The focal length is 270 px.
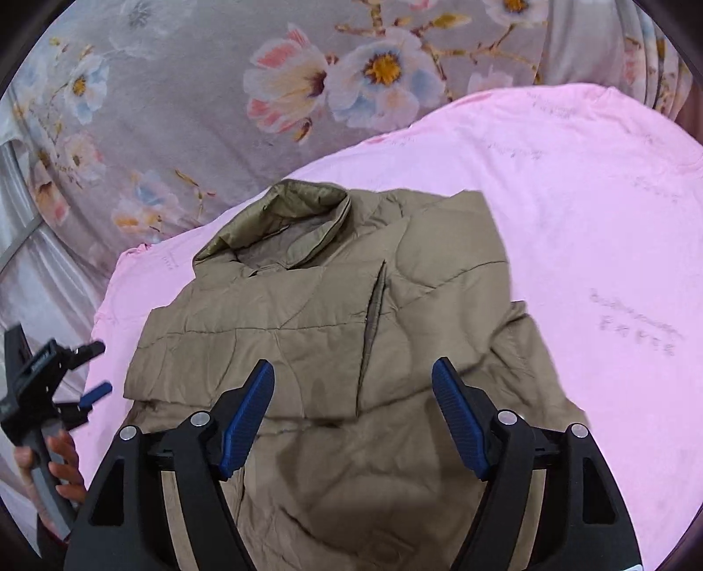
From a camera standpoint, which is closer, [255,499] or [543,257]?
[255,499]

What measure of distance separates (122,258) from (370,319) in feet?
2.700

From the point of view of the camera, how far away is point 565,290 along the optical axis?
159mm

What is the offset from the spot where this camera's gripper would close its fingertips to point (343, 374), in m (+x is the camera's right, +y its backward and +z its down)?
(-0.007, -0.035, 0.014)

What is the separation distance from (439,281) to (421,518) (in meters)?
0.152

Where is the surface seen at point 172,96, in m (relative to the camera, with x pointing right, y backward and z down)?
(-0.328, -0.309, -0.356)

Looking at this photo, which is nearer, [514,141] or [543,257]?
[543,257]

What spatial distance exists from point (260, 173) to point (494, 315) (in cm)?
52.0

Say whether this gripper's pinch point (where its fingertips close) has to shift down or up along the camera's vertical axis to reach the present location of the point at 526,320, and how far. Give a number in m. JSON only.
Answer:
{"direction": "up", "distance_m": 0.020}

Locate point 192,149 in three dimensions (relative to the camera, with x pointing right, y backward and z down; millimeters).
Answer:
(-320, -416, -288)

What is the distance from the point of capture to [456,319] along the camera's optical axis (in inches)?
6.37

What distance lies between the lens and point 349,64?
1.084 ft

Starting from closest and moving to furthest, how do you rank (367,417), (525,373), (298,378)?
(525,373) < (367,417) < (298,378)

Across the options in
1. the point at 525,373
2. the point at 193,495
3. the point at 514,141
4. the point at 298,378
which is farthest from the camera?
the point at 514,141

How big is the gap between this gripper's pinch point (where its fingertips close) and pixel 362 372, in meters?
0.036

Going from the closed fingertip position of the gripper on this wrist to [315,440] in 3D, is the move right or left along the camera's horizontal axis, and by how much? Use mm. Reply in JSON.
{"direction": "left", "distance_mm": 23}

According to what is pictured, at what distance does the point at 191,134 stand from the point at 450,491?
61.1cm

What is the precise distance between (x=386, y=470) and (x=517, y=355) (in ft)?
0.304

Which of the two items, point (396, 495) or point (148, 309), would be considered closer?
point (396, 495)

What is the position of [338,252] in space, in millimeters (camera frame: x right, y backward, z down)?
(-15, -272, -41)

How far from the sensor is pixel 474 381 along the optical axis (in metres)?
0.129

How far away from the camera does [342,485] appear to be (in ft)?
0.389

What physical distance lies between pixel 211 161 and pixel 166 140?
0.114 m

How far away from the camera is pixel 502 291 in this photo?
161 millimetres

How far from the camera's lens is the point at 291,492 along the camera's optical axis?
0.403ft

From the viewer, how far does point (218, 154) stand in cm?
44.4

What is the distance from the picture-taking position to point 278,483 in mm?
129
